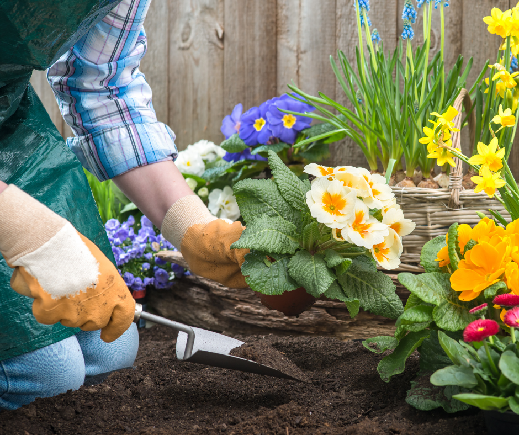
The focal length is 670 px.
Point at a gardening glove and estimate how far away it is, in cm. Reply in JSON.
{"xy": [206, 241], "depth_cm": 91.0}
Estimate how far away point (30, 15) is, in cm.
80.1
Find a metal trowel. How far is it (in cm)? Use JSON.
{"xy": [210, 348], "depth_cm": 91.1}
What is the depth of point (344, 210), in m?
0.778
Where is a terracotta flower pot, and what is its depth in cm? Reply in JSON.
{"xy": [289, 301], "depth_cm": 85.9}
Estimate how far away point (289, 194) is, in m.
0.850
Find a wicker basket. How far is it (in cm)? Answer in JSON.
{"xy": [441, 205], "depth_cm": 101.6}
